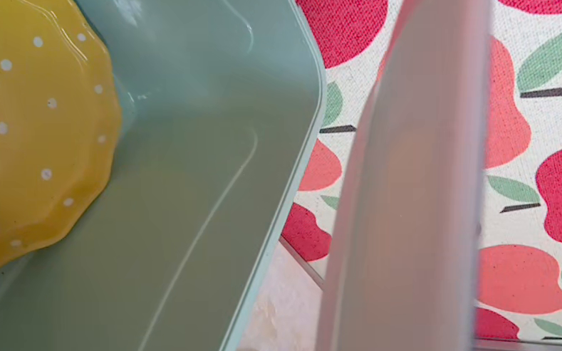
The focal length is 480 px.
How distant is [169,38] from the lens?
390 mm

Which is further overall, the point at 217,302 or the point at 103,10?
the point at 103,10

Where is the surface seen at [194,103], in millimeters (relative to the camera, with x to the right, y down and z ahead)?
(-72, -60, 421)

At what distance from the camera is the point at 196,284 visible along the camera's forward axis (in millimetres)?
299

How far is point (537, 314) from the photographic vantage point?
2.315 ft

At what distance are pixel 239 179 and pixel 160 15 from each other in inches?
5.54

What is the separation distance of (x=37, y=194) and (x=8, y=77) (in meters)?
0.080

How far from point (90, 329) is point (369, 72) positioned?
0.910ft

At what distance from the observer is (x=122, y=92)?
1.440ft

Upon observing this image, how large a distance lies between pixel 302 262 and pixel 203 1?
43.9 centimetres

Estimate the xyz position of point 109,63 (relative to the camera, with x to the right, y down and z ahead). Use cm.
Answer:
(-13.9, -8.8, 40.4)

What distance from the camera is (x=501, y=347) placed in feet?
2.610

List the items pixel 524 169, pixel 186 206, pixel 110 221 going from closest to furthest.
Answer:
pixel 186 206 → pixel 110 221 → pixel 524 169

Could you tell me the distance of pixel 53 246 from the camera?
37.6 cm

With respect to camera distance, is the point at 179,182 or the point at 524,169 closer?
the point at 179,182

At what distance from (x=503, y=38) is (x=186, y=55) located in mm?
259

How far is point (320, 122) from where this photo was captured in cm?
36.6

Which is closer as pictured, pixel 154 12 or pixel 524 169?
pixel 154 12

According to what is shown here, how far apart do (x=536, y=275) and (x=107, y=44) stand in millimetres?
578

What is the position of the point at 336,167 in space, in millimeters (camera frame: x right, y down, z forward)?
(66, -11, 549)

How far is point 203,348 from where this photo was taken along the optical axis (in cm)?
27.0

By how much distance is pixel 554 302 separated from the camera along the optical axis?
0.665m

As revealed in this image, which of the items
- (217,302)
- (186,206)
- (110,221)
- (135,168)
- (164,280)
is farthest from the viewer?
(135,168)
